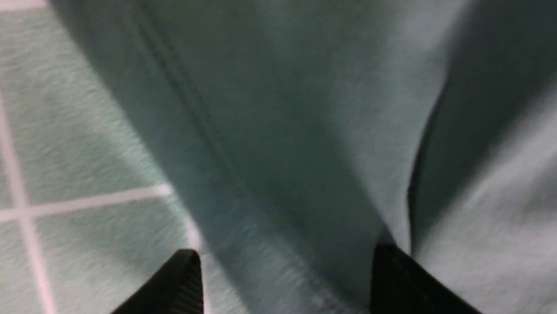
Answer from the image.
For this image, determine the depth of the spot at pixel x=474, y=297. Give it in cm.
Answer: The camera is 14.1 centimeters from the spot at pixel x=474, y=297.
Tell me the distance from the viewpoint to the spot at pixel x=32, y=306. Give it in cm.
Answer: The depth is 12.0 centimeters.
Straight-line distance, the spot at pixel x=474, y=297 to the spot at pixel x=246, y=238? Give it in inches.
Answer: It comes to 2.9 inches.
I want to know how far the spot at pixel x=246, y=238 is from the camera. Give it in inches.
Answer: Its depth is about 4.9 inches.
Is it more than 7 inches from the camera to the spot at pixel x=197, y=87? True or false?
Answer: false
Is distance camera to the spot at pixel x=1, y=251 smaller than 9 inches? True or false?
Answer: true
